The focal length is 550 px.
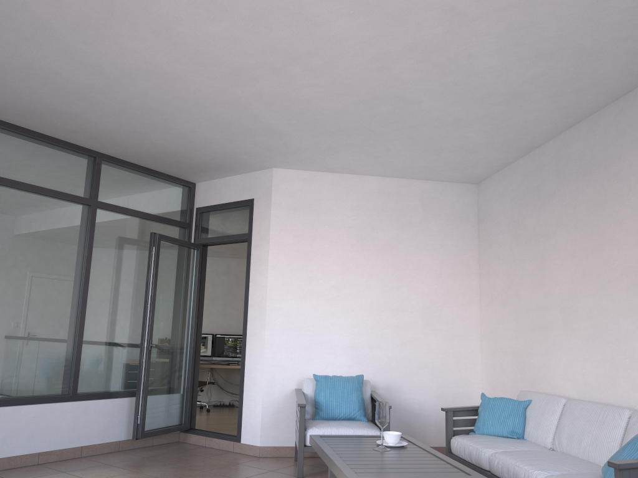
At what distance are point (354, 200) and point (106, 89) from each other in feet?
9.10

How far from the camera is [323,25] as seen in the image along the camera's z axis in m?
3.17

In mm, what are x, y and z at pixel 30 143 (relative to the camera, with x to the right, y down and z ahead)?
(-2591, -860, 4967)

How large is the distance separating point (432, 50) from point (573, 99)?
1.31 metres

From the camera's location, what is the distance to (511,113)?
4.28 metres

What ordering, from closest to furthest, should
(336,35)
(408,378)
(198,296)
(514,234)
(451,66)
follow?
(336,35) < (451,66) < (514,234) < (408,378) < (198,296)

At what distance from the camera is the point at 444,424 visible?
566 cm

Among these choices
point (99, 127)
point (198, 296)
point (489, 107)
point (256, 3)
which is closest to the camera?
point (256, 3)

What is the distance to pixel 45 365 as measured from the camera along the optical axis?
492 cm

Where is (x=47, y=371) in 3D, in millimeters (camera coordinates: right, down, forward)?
(-2423, 1180, 4924)

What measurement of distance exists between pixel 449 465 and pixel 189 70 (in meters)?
2.97

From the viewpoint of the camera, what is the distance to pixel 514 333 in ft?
17.1

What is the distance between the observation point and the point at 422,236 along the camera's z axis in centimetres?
597

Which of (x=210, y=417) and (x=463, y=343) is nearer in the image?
(x=463, y=343)

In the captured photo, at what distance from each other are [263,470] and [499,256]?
305cm

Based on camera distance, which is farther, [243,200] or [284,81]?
[243,200]

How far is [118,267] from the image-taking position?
5.61 metres

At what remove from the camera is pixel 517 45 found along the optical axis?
3309 mm

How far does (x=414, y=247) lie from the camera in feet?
19.5

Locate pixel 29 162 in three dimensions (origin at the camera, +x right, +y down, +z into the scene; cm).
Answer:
(-259, -69, 495)

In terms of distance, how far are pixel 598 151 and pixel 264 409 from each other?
3723 mm

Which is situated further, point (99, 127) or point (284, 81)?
point (99, 127)

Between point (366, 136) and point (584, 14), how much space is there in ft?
7.08
